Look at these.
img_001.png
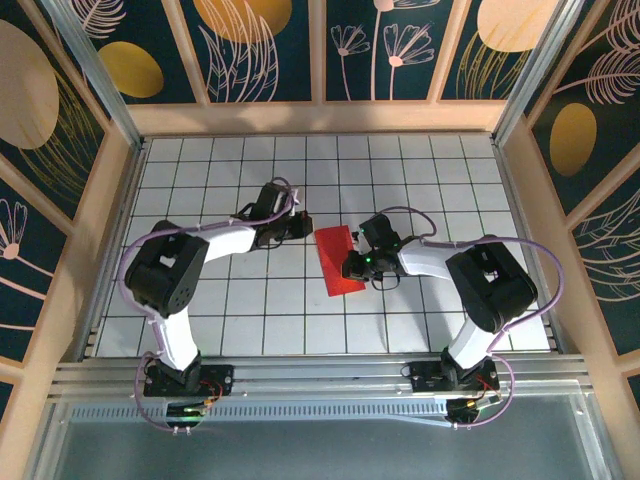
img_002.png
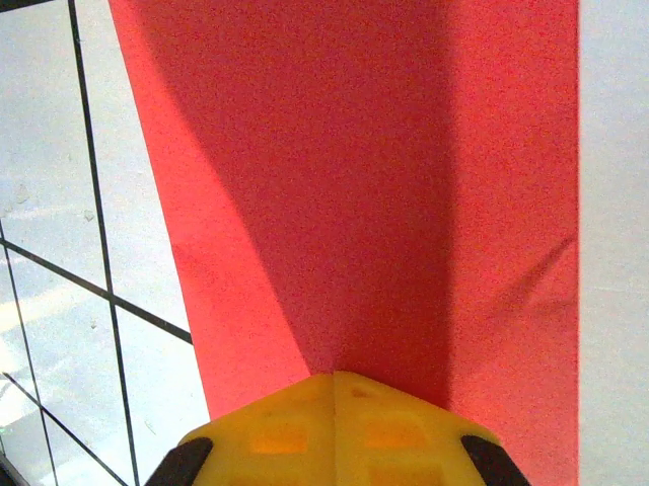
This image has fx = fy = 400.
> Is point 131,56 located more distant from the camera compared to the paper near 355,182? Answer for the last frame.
yes
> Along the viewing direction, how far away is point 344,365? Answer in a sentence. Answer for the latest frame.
That's 9.0cm.
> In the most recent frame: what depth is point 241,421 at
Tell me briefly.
6.9cm.
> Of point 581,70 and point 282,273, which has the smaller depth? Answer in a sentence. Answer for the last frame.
Point 581,70 is the nearer one.
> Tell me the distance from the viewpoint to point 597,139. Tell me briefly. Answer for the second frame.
Looks like 5.5cm.
